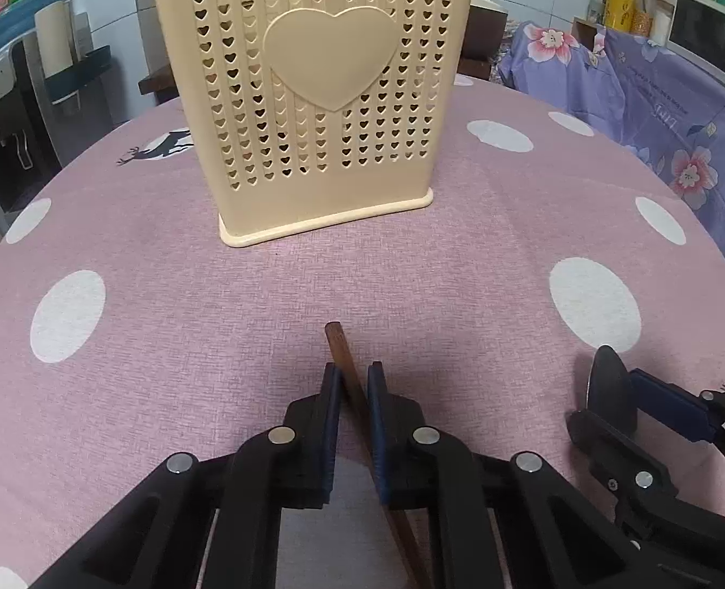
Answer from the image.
the holder at x=315, y=88 distance from lens: 12.0 centimetres
measured distance point x=396, y=419 to the chopstick at x=340, y=345: 5.5 centimetres
point x=77, y=339 z distance from camera: 13.2 centimetres
Euclidean point x=594, y=104–the holder at x=315, y=88: 75.5 centimetres
measured depth of the chopstick at x=340, y=345: 13.9 centimetres
camera range to point x=386, y=529: 9.5 centimetres
point x=602, y=349 camera range: 11.8 centimetres
depth of point x=123, y=401: 11.6 centimetres
